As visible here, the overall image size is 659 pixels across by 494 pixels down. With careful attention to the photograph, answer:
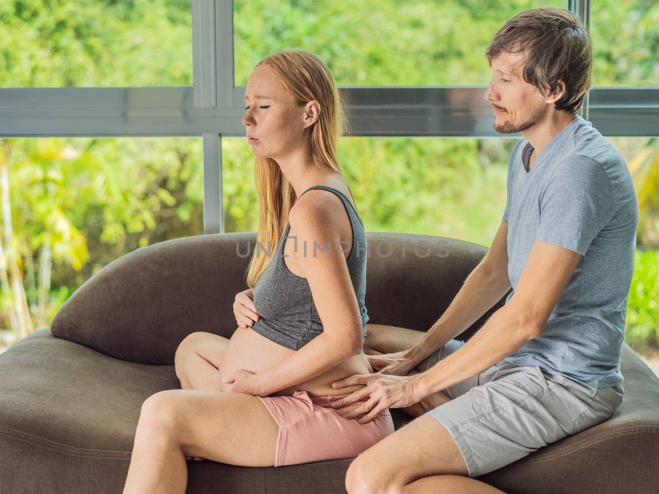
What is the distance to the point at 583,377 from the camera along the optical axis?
146 cm

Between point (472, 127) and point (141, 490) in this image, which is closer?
point (141, 490)

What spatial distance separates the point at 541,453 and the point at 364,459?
1.35ft

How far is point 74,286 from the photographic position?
3.68m

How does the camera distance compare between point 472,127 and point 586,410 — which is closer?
point 586,410

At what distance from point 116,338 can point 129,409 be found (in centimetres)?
50

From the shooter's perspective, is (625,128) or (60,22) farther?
(60,22)

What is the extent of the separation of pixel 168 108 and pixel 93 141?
3.88 feet

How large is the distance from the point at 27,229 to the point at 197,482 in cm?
268

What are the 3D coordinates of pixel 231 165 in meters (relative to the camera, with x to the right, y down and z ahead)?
(-0.49, -0.40, 3.25)

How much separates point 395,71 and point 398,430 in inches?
100

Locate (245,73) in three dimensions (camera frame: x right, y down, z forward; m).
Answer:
(-0.36, -0.75, 2.82)

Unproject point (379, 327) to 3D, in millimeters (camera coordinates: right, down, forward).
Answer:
(157, 251, 2029)

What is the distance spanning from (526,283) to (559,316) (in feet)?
0.51

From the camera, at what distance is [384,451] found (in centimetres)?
136

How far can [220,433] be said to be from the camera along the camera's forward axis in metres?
1.41

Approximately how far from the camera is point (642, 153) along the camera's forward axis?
335cm

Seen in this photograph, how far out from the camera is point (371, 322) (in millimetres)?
2240

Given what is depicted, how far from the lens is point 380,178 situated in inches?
143

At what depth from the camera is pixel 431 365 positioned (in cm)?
182

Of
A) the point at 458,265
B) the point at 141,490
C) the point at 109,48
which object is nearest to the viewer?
the point at 141,490

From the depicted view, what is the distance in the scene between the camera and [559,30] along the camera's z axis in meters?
1.46

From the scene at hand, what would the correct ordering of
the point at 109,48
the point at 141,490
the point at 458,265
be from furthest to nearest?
the point at 109,48, the point at 458,265, the point at 141,490
